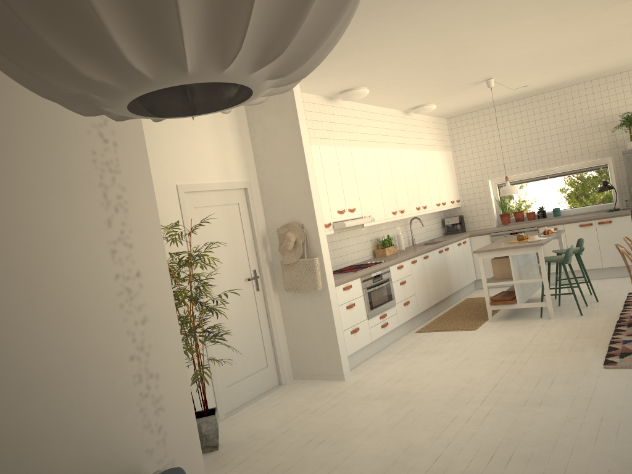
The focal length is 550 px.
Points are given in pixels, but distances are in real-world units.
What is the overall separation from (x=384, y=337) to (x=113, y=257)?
457 centimetres

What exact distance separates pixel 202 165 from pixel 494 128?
229 inches

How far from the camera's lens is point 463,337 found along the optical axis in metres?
5.98

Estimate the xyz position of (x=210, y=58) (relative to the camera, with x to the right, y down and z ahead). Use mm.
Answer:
(-108, -178, 560)

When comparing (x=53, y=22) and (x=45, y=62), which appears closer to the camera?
(x=53, y=22)

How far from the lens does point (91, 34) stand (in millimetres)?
523

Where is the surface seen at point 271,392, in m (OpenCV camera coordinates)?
(-0.42, 1.52, 5.21)

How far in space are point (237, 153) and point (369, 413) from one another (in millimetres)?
2685

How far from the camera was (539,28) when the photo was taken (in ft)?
16.3

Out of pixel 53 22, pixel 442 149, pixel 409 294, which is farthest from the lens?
pixel 442 149

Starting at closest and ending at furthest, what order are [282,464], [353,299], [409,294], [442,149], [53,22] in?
[53,22] → [282,464] → [353,299] → [409,294] → [442,149]

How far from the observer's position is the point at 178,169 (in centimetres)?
464

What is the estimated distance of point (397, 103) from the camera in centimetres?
728

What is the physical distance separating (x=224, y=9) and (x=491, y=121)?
9.14m

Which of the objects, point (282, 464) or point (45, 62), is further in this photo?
point (282, 464)

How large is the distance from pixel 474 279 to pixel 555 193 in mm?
1876

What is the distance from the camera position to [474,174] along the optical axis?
927 cm

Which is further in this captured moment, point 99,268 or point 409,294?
point 409,294

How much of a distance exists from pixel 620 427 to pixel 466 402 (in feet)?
3.54

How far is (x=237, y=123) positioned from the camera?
5.35m

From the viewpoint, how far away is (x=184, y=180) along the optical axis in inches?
184

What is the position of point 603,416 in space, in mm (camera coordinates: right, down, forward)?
(1802, 1151, 3426)

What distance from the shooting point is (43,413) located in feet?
5.56
